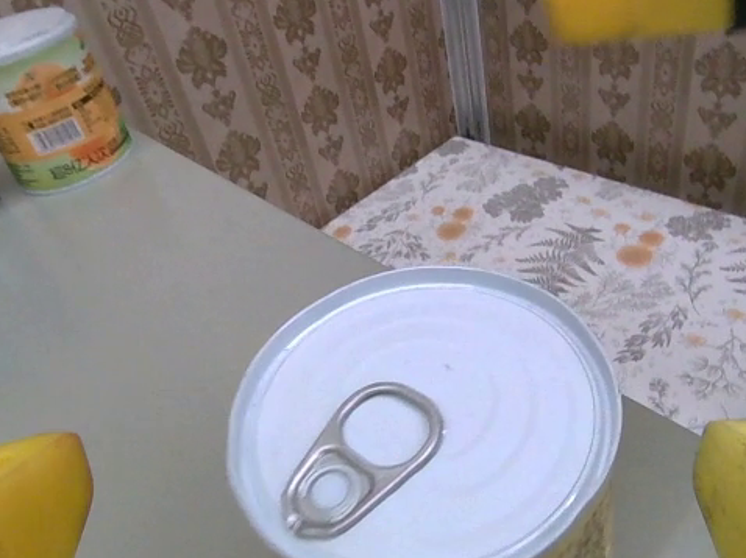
Determine the lateral and vertical displacement of the end effector required to align it with the yellow can @ (25, 70) in the gripper frame.
Left 19.3 cm, then up 1.0 cm
how far away is the pale lid @ (518, 377) from the camera in this shot
11.7 cm
how far till the fingertips are even with the yellow can @ (25, 70)
25.9 cm
